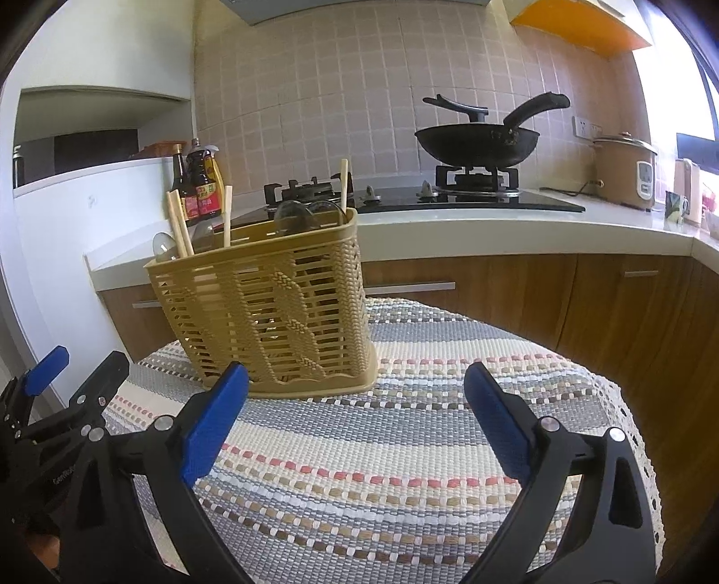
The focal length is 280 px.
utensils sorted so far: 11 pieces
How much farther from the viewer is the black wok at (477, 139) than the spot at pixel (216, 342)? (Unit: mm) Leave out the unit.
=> 240
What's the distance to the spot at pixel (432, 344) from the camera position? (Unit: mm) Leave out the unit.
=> 275
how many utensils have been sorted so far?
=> 11 pieces have been sorted so far.
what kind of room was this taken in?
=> it was taken in a kitchen.
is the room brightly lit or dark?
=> bright
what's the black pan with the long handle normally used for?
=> it's normally used for frying or stir-frying food.
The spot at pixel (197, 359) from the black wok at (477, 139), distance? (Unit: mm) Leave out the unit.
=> 583
